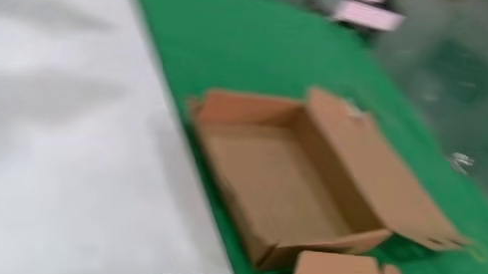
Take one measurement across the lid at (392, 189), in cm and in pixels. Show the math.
Physical span: about 30.7 cm
Opposite edges: (315, 89), (438, 249)
Span in pixels = sqrt((438 - 315)^2 + (249 - 89)^2) = 202 px
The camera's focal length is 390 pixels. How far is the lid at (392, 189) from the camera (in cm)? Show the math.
Distance = focal length * physical span / span in pixels = 390 * 30.7 / 202 = 59.3 cm
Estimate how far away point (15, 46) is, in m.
0.527
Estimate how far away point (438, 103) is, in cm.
324.1
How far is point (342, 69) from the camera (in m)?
0.903
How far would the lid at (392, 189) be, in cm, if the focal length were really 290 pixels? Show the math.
Distance = focal length * physical span / span in pixels = 290 * 30.7 / 202 = 44.1 cm
